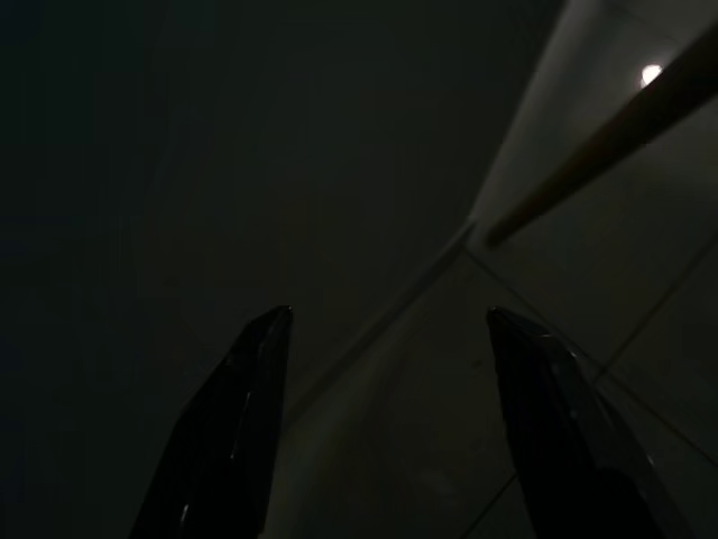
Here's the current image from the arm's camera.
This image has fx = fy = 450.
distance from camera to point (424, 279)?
Roughly 670 millimetres.
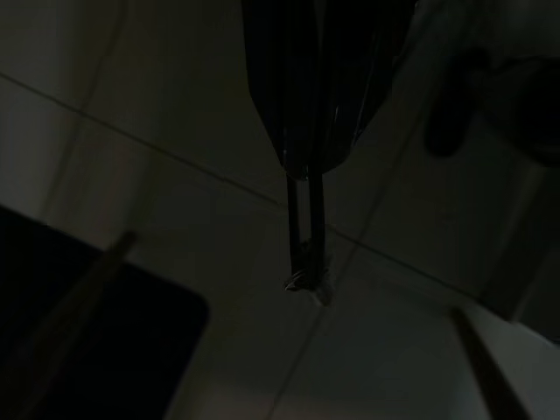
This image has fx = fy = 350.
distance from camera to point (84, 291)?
Roughly 494 millimetres.
